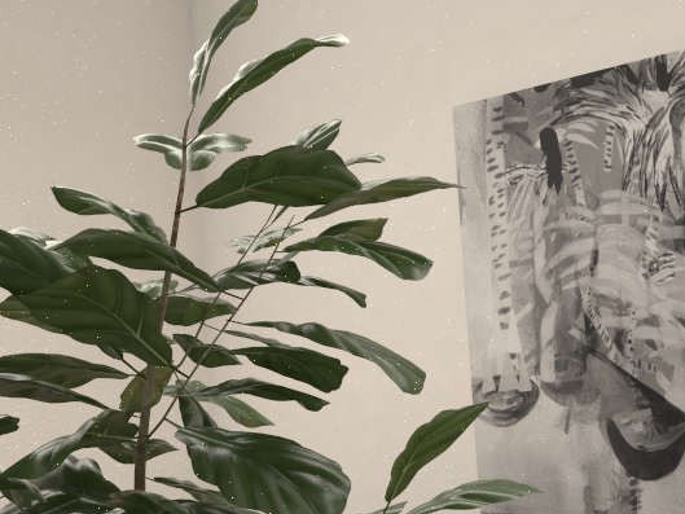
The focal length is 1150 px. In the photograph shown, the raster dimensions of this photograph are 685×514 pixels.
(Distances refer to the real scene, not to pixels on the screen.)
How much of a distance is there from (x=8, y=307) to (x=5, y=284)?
15 centimetres

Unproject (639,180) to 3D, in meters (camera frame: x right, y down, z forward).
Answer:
(0.74, -0.19, 2.87)

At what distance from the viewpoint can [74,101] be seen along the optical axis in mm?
3581

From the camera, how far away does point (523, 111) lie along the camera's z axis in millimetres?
3090

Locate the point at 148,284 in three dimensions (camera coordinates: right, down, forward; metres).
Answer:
(-0.17, 0.02, 0.99)

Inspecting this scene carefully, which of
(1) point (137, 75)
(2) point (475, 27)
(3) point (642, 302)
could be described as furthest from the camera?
(1) point (137, 75)

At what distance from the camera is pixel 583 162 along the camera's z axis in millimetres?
2967

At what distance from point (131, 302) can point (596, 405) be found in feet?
7.73

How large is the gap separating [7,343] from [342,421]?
101 cm

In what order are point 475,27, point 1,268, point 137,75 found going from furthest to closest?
point 137,75 → point 475,27 → point 1,268

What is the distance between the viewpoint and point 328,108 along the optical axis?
11.8 feet

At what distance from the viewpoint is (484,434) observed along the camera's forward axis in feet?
10.2

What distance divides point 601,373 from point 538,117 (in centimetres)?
70

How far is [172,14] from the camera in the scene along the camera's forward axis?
3.96 metres

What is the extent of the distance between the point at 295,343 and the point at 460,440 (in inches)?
26.7

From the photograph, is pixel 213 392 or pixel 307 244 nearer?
pixel 307 244

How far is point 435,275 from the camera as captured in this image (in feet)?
10.8

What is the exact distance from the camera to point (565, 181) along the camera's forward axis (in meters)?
3.00

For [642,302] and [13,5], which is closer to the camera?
[642,302]

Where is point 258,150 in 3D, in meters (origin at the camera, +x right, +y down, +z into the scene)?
(-0.28, -0.35, 3.78)

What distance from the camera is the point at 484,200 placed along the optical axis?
3.15 meters

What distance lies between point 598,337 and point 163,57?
182cm
